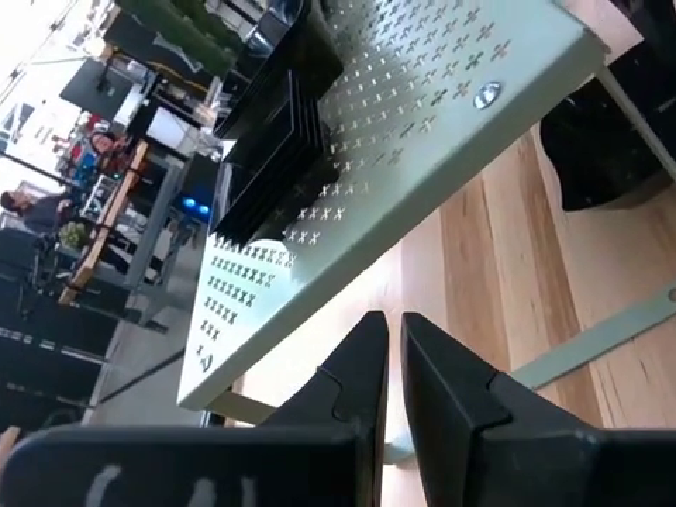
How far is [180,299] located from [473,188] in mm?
3755

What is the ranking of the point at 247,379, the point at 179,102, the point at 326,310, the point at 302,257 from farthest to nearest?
the point at 179,102
the point at 247,379
the point at 326,310
the point at 302,257

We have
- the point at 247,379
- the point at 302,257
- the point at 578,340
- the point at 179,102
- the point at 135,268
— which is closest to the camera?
the point at 302,257

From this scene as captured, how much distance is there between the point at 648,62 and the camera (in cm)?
23.9

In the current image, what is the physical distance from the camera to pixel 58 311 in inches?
153.70

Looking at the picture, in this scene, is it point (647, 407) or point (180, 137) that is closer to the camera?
point (647, 407)

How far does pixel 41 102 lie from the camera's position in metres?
3.839

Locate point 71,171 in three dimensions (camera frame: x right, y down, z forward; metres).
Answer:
(-2.135, -0.660, 3.729)

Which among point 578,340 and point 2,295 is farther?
point 2,295

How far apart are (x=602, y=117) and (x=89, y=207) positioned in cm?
401.0

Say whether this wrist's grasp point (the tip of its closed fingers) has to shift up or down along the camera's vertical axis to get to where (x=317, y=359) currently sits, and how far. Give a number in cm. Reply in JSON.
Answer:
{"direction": "down", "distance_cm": 8.4}

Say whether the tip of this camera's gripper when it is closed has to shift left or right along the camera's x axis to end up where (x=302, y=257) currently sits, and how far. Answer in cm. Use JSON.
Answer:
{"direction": "left", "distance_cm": 3.0}

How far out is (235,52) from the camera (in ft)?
2.155

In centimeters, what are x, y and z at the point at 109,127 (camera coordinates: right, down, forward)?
(-189.7, -104.6, 385.9)

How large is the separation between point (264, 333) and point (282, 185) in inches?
2.57

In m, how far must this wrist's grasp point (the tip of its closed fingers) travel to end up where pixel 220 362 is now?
0.130

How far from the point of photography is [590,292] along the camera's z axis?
0.846ft

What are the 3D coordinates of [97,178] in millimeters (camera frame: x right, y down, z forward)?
(-1928, -606, 3740)

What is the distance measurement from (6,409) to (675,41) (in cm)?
451.3

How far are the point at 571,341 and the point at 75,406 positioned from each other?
14.560ft

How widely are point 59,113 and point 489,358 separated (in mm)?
4502

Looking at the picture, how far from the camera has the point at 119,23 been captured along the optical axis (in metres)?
3.855

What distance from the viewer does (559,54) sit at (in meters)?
0.128

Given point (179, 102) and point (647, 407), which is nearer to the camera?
point (647, 407)

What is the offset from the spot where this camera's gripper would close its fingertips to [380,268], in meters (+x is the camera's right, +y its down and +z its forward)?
(0.026, -0.006, 0.325)

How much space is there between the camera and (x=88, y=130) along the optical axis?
3.783 m

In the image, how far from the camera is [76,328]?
3.954 metres
